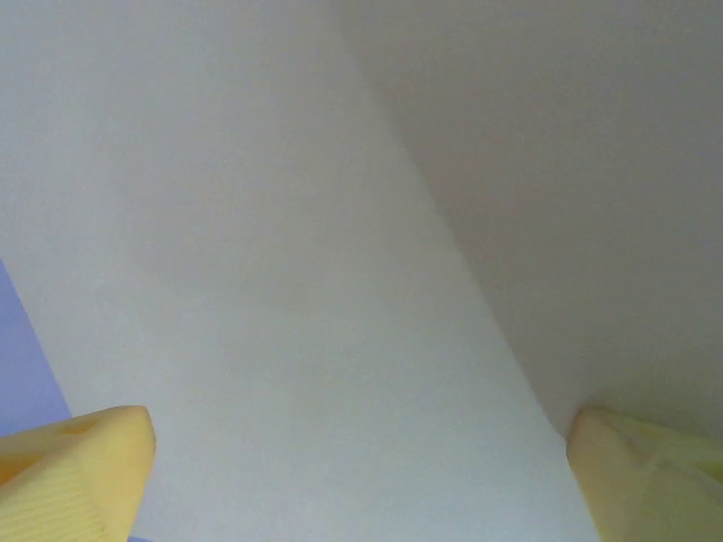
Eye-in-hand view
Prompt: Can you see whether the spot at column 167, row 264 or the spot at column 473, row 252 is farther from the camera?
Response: spot at column 167, row 264

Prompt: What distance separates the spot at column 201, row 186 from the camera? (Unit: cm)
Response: 10.8

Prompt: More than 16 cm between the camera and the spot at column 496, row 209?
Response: No

